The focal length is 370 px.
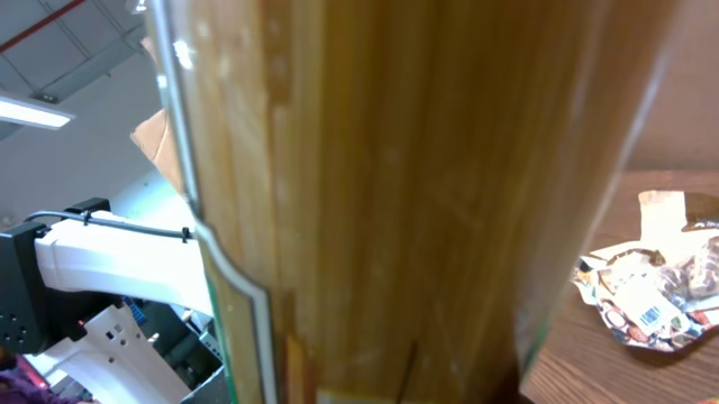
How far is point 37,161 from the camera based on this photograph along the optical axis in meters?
2.071

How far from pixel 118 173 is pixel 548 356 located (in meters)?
2.506

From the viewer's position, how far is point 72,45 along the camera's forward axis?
2063mm

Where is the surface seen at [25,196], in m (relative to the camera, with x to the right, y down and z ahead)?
(-1.870, -0.018, 2.037)

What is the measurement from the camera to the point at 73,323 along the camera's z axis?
32.9 centimetres

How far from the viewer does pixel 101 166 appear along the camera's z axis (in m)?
2.204

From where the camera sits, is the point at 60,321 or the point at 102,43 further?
the point at 102,43

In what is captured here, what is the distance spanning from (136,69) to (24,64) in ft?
1.779

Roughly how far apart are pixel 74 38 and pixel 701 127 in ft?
9.005

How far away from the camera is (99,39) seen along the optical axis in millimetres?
2123

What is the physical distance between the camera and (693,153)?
20.94 inches

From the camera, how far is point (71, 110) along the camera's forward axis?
215.8cm

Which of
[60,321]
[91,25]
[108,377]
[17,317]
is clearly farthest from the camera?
[91,25]

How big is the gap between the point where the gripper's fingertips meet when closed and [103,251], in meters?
0.297

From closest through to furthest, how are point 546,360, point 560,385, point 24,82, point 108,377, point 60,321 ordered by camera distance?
point 60,321
point 108,377
point 560,385
point 546,360
point 24,82

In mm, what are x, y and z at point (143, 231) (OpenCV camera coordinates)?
(-189, 28, 321)

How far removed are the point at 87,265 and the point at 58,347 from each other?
90 millimetres

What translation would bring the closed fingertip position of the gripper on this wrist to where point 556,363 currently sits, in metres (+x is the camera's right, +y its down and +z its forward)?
(0.235, 0.156, 0.328)

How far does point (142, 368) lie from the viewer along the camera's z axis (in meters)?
0.372

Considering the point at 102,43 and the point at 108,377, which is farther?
the point at 102,43

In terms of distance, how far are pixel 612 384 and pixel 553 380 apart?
5.9 cm

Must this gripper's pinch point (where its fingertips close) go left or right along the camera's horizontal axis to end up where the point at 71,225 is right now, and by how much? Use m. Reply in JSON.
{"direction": "left", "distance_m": 0.256}

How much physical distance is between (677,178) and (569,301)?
0.935ft

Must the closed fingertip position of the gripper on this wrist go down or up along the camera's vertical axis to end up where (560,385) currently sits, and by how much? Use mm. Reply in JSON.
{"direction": "down", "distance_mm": 170}

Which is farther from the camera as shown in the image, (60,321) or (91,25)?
(91,25)

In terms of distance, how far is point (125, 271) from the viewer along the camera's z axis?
0.303 meters

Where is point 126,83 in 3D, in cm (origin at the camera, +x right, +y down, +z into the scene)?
(-146.1, -74.2, 229.4)
